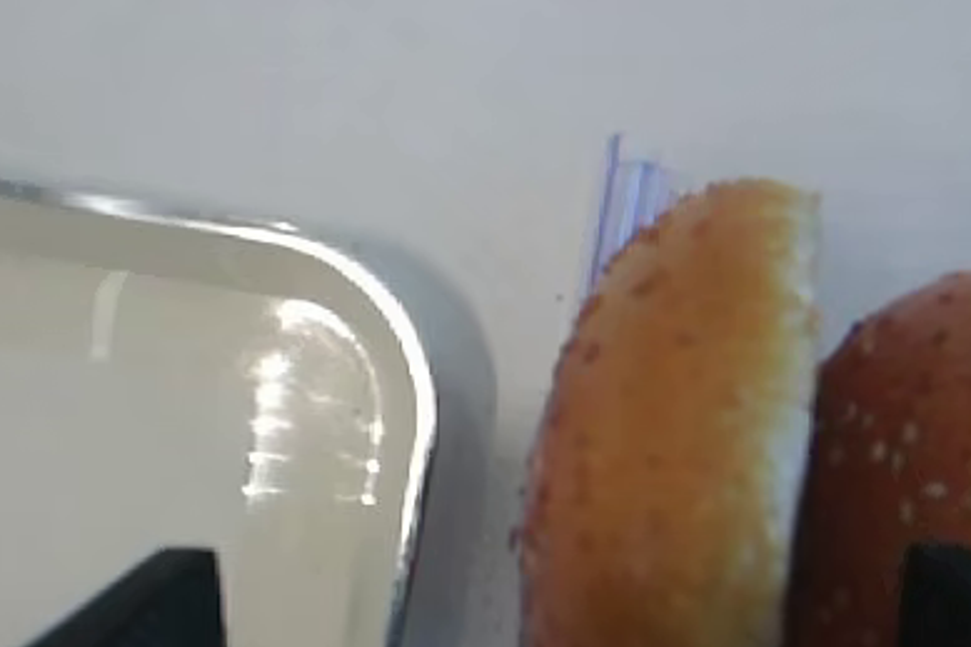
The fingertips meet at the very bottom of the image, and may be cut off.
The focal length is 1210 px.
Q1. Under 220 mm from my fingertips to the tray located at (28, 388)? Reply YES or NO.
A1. YES

